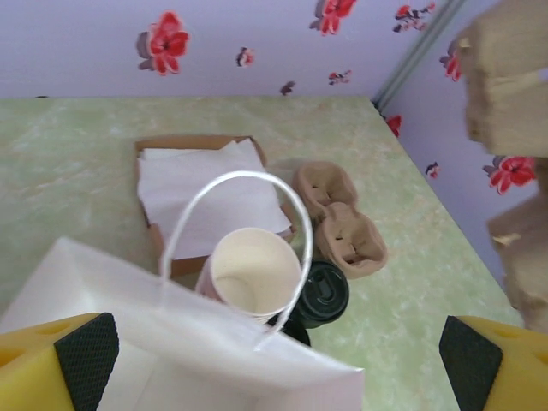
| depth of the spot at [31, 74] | 53.5 cm. |
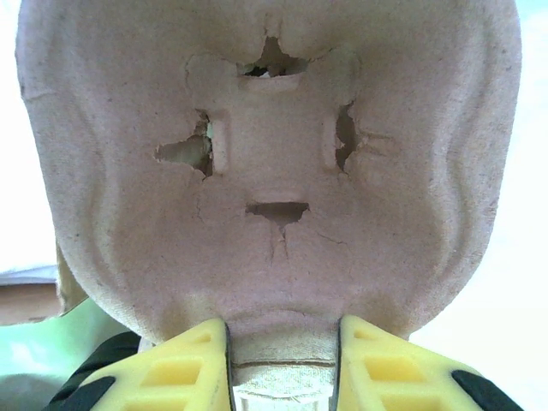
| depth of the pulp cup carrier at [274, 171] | 11.3 cm. |
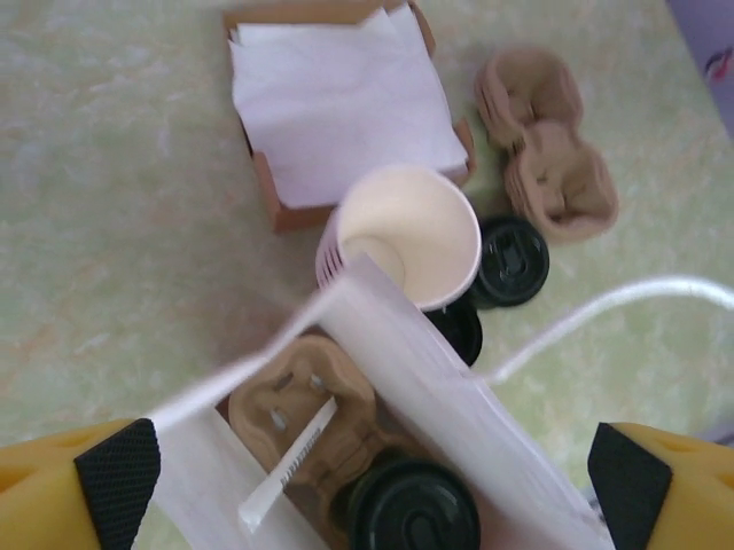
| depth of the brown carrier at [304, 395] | 39.8 cm. |
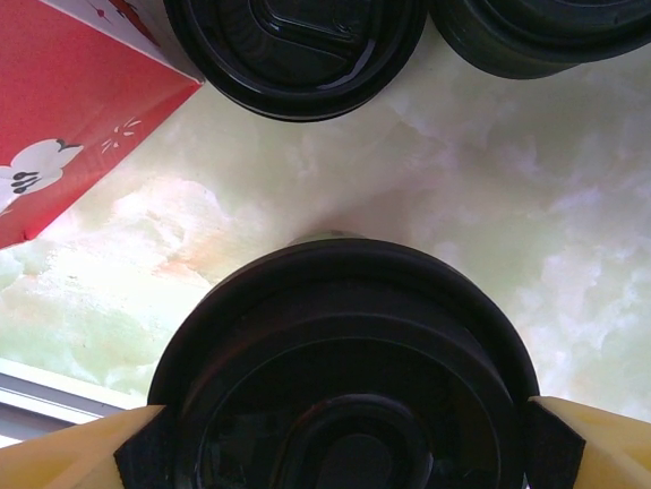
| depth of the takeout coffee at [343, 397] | 8.8 cm. |
